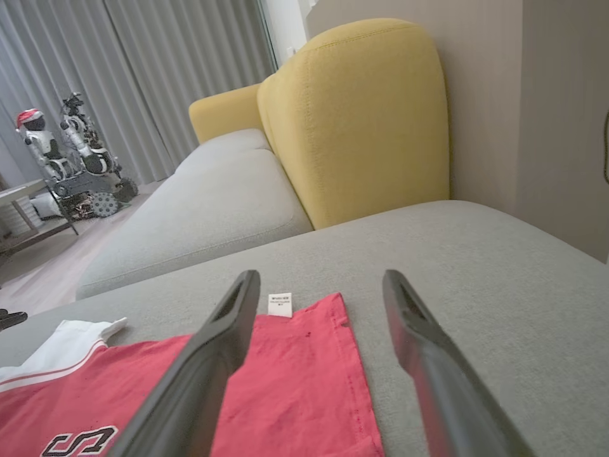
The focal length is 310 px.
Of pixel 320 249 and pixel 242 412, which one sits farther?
pixel 320 249

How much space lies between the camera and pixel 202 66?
3.358 m

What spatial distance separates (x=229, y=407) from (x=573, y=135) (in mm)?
640

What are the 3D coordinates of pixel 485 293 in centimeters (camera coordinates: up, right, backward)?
(-6.6, 18.5, -30.7)

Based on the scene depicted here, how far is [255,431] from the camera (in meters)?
0.226

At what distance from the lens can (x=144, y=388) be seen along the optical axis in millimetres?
284

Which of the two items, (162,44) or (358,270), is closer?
(358,270)

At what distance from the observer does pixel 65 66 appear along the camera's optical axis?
3.190 meters

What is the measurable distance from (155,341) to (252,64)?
3.584 meters

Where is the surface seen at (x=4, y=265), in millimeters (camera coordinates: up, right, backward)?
(-258, -2100, -2200)

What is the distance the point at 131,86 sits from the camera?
333.2 centimetres

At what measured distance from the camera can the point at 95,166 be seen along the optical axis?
2738 millimetres

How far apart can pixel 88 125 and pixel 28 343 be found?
286.1cm

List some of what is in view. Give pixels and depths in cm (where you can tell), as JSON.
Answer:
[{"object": "cable", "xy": [606, 158]}, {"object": "backrest", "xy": [355, 114], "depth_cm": 60.5}]

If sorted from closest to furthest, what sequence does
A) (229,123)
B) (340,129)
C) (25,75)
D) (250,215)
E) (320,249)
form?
(320,249)
(340,129)
(250,215)
(229,123)
(25,75)

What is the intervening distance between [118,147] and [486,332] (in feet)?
13.131

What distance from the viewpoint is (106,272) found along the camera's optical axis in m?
0.716

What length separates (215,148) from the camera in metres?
2.055
